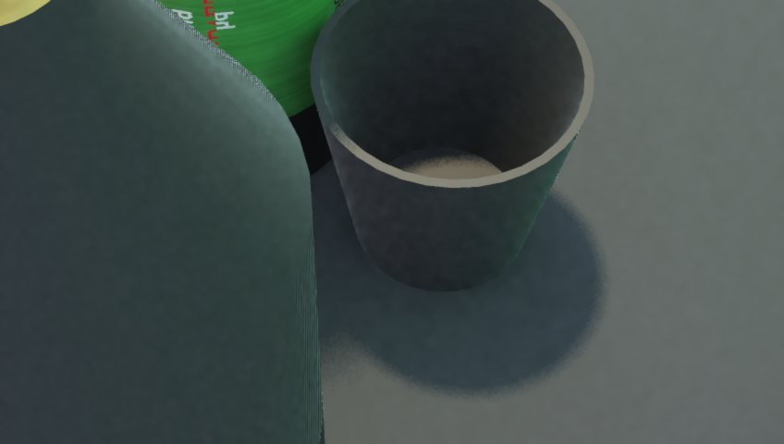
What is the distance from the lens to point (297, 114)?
509 millimetres

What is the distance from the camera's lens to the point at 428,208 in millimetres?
456

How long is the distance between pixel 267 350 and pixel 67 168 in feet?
0.174

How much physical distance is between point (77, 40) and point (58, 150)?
0.016m

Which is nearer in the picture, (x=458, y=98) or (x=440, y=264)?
(x=440, y=264)

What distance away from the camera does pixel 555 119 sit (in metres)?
0.495

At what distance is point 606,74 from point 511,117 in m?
0.067

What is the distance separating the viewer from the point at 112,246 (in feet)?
0.716

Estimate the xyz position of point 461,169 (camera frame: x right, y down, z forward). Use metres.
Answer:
(0.025, -0.019, 0.541)

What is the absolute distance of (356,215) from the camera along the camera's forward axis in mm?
498

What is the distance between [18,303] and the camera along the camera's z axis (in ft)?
0.715

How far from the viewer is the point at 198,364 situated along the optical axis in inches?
9.20

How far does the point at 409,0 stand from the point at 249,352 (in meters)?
0.272

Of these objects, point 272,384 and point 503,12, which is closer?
point 272,384

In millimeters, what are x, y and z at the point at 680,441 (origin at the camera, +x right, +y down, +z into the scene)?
(94, 71, 487)

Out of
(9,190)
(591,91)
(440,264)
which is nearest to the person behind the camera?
(9,190)

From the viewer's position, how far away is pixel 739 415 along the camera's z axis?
0.492m
